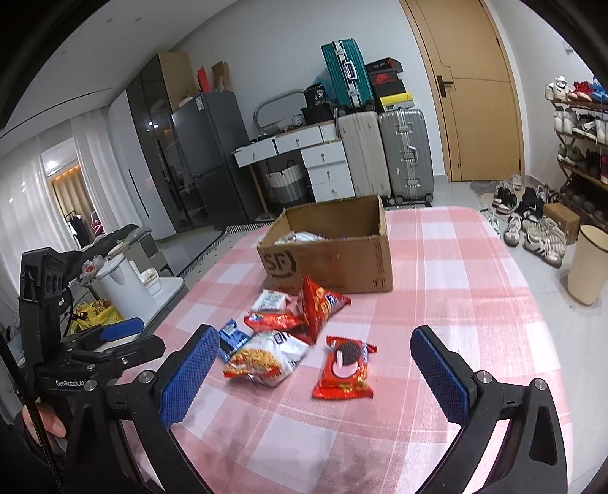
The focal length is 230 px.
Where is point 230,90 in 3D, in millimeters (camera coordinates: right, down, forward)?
(-1028, -2122, 2143)

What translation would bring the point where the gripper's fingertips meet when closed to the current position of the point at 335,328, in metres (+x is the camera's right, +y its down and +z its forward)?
(0.033, 0.065, 0.226)

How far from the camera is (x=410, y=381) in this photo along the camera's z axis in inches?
9.57

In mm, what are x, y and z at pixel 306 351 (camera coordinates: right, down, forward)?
(-11, 123, 311)

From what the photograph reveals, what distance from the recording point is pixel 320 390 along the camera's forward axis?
260 millimetres

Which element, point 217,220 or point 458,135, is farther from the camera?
point 217,220

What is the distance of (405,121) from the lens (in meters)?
1.548

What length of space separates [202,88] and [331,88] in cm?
165.2

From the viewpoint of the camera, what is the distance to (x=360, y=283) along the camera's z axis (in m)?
0.391

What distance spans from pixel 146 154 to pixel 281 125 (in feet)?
7.147

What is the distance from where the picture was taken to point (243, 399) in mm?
278

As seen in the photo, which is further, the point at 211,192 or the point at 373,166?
the point at 211,192

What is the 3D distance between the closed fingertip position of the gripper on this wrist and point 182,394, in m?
0.081

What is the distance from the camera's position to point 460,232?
467 mm

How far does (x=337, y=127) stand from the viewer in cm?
177.5

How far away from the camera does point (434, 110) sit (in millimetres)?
1765

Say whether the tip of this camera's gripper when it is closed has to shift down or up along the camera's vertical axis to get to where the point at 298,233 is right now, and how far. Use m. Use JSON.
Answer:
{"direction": "up", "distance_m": 0.104}

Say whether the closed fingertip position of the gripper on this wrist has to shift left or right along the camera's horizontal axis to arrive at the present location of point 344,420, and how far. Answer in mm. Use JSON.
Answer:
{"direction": "right", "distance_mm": 35}

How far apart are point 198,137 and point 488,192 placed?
3.106 m

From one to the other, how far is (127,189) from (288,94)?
3040mm

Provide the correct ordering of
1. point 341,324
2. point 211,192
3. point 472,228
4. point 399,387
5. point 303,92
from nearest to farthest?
point 399,387, point 341,324, point 472,228, point 303,92, point 211,192

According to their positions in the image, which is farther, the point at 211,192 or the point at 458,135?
the point at 211,192

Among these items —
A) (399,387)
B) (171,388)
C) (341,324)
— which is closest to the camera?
(171,388)

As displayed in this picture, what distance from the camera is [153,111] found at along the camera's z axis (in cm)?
211.1

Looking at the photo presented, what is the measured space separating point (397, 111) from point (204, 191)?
231.2cm

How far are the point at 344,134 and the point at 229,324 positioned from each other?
1.903m

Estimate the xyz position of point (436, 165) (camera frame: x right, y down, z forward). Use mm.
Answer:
(1324, -1060, 2112)
